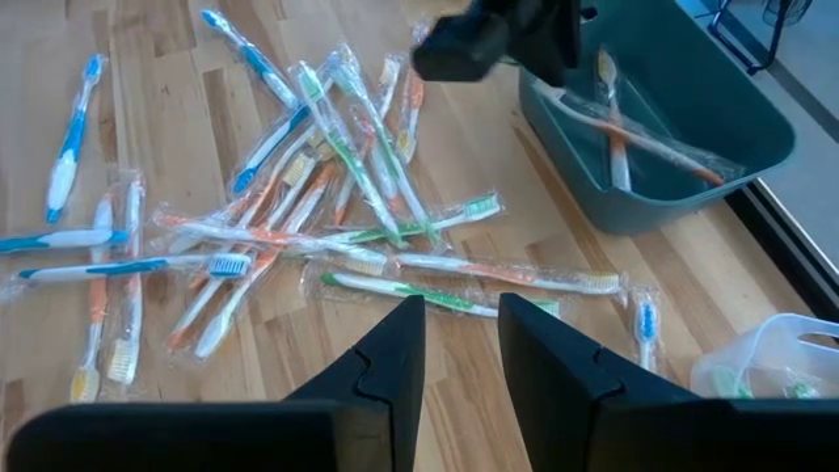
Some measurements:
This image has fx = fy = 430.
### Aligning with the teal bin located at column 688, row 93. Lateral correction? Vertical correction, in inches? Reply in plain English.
The offset is 8.4 inches to the right and 1.7 inches up.

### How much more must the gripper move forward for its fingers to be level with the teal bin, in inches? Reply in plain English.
It's 11.3 inches.

